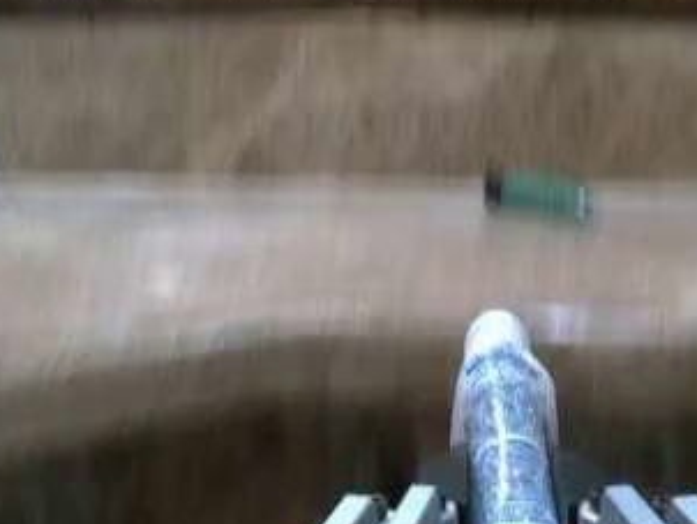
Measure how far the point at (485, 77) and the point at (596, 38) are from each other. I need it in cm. My estimate is 11.4 centimeters.
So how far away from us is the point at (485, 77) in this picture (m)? Around 0.743 meters.
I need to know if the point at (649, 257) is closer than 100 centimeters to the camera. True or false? True
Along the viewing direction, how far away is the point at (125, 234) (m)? Depth: 0.595 meters.
